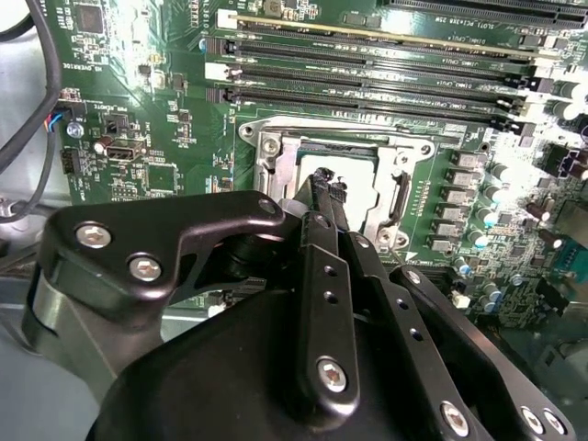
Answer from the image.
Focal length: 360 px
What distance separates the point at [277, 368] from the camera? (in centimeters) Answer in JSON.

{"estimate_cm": 6.9}

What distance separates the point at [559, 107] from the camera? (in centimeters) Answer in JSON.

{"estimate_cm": 18.1}

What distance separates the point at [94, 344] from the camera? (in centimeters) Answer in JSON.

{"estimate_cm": 6.4}

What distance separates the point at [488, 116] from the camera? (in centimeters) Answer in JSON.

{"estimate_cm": 18.3}

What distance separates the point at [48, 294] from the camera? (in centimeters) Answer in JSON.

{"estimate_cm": 7.0}

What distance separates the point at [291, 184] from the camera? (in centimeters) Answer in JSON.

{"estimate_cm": 19.2}

